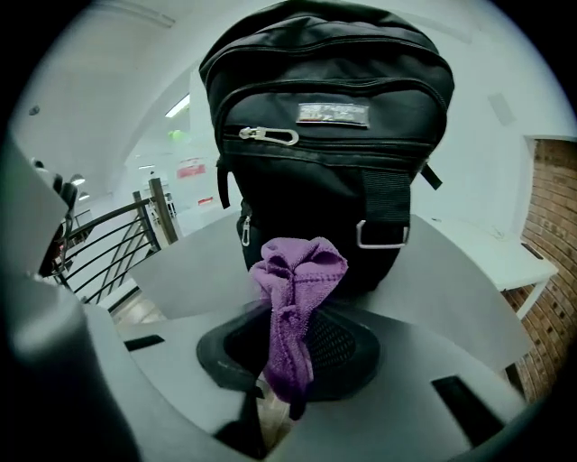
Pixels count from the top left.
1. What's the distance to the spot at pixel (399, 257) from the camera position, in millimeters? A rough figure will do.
321
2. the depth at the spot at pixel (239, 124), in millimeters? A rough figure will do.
105
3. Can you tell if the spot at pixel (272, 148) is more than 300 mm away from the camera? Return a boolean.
False
